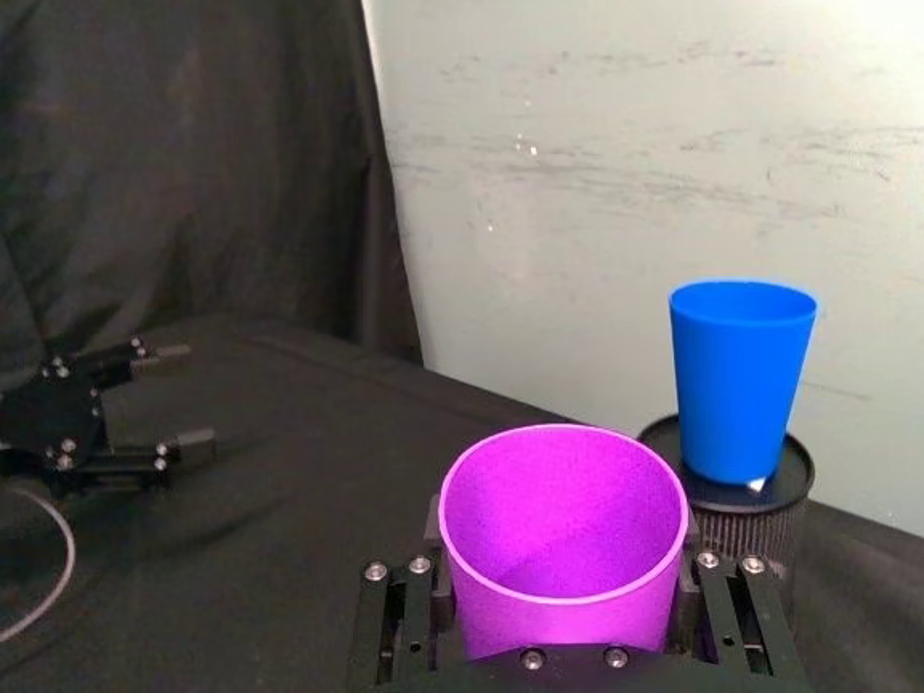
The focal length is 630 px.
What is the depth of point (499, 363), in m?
0.982
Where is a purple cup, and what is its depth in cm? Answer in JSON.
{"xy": [565, 517], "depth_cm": 16.5}
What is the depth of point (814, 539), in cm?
38.2
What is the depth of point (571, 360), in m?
0.881
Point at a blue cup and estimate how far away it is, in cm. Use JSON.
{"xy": [743, 332], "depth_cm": 25.4}
